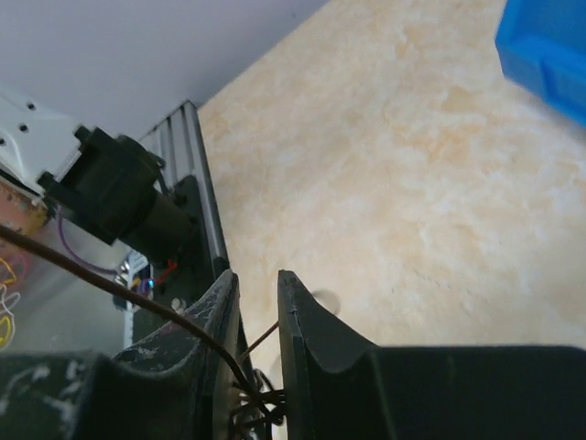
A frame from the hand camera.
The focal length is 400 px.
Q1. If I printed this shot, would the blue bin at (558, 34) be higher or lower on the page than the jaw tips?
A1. Higher

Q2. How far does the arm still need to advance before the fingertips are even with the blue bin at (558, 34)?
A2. About 0.168 m

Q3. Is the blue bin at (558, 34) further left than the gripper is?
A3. No

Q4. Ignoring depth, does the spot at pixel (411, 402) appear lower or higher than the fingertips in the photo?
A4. Lower

